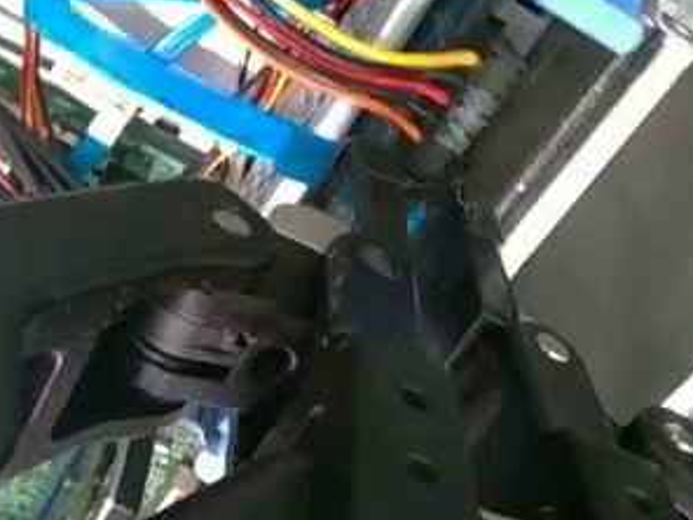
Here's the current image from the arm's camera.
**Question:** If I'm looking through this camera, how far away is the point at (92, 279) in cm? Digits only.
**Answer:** 9.0

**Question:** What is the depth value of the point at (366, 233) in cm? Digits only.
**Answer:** 12.5

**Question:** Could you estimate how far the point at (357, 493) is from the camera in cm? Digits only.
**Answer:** 7.5

